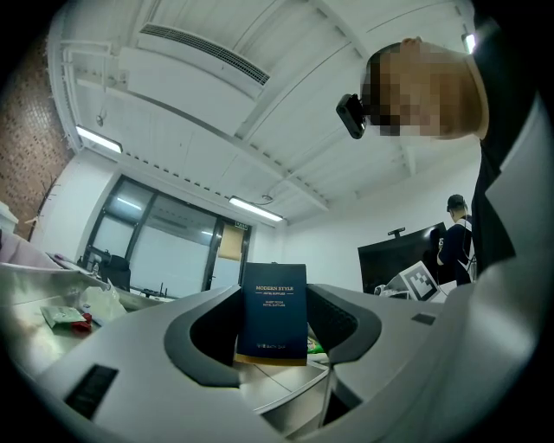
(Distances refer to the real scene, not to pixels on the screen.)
Straight-line distance, point (345, 282) to point (315, 155)?
approximately 2.39 m
Compute the depth of the dark blue box at (273, 311) in camera coordinates.
approximately 0.10 m
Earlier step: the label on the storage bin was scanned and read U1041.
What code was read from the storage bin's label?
U1041
Is point (326, 164) out past 5 m from the camera? (yes/no)
no
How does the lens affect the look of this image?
The wide fisheye lens bends straight lines and leaves the corners dark.
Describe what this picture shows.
A fisheye view of a white-walled room shows a dark blue package held between the grey and black jaws of a gripper, with a person leaning in at the upper right and another standing in the background.
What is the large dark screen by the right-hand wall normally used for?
Displaying images or video
